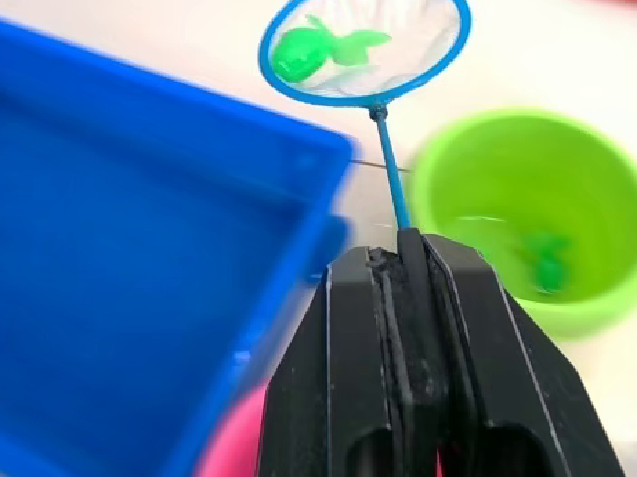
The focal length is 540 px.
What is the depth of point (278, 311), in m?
0.245
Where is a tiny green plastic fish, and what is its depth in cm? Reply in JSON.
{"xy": [301, 49], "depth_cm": 20.5}
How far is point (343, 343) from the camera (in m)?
0.064
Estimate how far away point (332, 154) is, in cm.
26.8
